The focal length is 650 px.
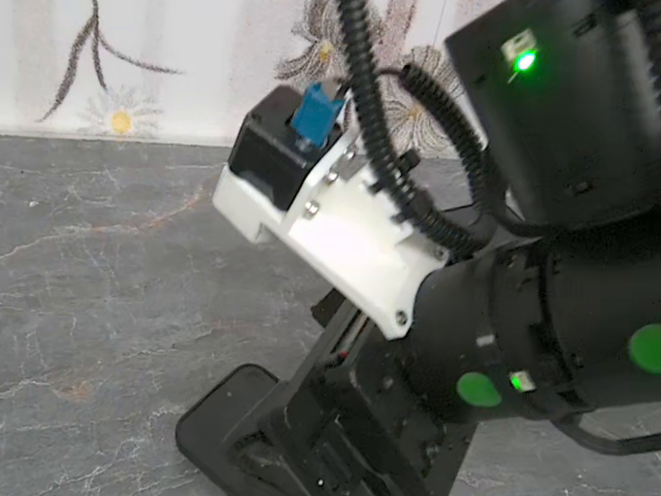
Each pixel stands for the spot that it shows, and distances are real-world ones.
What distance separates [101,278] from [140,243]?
0.05 metres

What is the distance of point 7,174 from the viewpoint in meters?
0.51

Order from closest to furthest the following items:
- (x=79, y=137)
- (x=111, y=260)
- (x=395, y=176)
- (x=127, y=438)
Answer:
(x=395, y=176) < (x=127, y=438) < (x=111, y=260) < (x=79, y=137)

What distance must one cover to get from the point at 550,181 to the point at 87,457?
0.893 ft

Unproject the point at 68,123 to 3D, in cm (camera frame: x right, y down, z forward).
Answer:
(-25.1, -11.0, 59.8)

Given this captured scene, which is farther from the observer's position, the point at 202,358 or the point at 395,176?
the point at 202,358

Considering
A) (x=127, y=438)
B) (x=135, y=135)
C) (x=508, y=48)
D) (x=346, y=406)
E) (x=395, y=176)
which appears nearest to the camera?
(x=508, y=48)

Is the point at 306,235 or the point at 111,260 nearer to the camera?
the point at 306,235

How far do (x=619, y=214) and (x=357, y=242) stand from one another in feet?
0.30

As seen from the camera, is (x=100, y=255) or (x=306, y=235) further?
(x=100, y=255)

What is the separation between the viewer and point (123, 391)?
37.4cm

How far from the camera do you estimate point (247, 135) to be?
0.802ft

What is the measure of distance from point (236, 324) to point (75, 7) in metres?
0.31

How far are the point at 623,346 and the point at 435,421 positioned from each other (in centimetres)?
8.5

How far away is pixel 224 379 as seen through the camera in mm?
384

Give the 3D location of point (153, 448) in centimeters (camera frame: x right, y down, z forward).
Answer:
(-10.1, 10.7, 35.1)

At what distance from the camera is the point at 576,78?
175mm

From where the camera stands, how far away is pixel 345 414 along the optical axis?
24.5cm

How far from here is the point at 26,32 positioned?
1.793 feet

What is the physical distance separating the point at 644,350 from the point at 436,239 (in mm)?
72

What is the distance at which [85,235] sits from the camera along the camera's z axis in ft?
1.54

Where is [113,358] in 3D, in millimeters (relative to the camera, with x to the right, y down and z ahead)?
(-138, 66, 392)

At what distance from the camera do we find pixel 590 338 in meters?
0.20
